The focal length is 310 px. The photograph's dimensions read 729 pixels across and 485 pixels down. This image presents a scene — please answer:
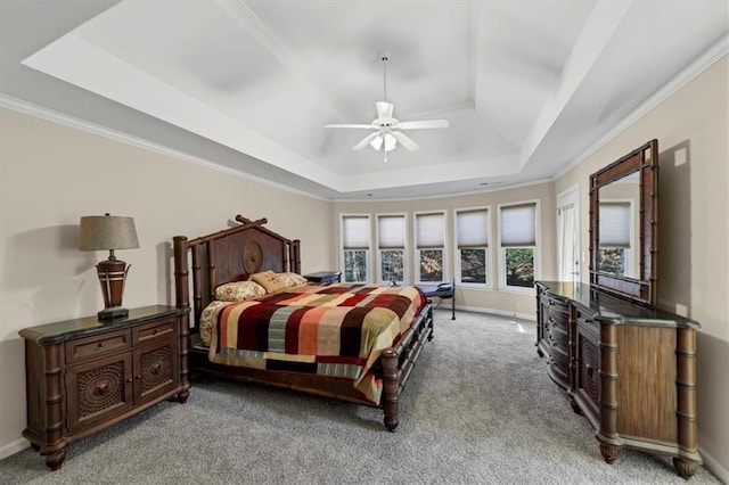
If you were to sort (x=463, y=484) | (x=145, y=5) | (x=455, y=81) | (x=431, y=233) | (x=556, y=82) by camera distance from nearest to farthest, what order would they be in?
(x=463, y=484) < (x=145, y=5) < (x=556, y=82) < (x=455, y=81) < (x=431, y=233)

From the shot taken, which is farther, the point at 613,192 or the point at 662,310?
the point at 613,192

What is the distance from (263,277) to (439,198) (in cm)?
402

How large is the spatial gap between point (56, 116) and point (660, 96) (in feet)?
15.7

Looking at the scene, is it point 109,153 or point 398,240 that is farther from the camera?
point 398,240

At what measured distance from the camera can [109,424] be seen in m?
2.28

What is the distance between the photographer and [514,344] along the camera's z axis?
4199 millimetres

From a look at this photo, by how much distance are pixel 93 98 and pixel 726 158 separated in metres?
4.25

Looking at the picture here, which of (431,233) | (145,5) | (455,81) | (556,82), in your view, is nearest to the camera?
(145,5)

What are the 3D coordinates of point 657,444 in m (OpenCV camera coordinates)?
(1.80, 1.24, 1.89)

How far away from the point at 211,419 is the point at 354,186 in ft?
14.8

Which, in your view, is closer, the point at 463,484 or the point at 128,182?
the point at 463,484

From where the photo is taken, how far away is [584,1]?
6.63ft

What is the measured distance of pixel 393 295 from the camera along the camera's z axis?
3637mm

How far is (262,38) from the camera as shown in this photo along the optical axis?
112 inches

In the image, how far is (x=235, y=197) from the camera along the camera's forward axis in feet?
14.3

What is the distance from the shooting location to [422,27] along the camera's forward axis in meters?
2.79

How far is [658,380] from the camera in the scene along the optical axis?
75.3 inches

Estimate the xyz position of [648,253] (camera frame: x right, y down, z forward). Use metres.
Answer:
(2.10, 0.08, 2.28)

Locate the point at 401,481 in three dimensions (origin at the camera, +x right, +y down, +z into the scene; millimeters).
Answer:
(222, 1430, 1844)

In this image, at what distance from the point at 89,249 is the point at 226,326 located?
4.17 feet

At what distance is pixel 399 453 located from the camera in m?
2.09

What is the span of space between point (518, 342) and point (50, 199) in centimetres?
531
